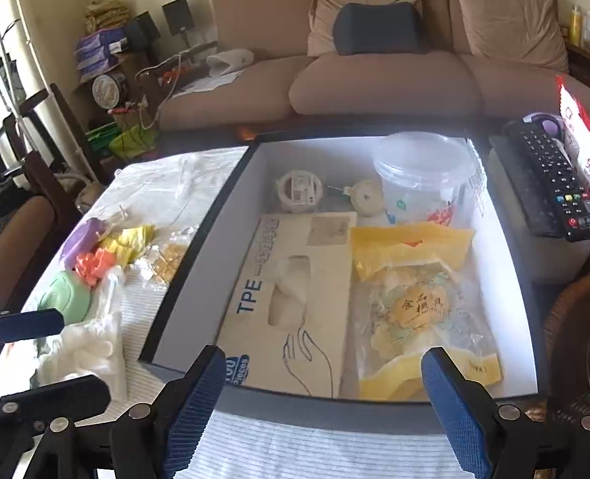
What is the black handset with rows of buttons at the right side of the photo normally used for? It is normally used to control a television or similar device from a distance.
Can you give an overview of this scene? An open box with a pale interior sits on a covered table, holding a flat carton, a yellow-and-clear packet, a plastic tub and small round items. More small colourful things lie on the table to the left, and a brown sofa with cushions stands behind. Dark gripper jaws with blue pads reach in from the bottom of the view.
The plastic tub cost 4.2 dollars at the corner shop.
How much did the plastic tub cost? 4.2 dollars
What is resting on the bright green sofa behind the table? The sofa is brown, not green; cushions rest on it.
I'm trying to tell which is farther from the camera, the point at (68, 266) or the remote control at pixel (552, 181). Use a full sentence. In this photo, of the point at (68, 266) and the remote control at pixel (552, 181), the more distant one is the point at (68, 266).
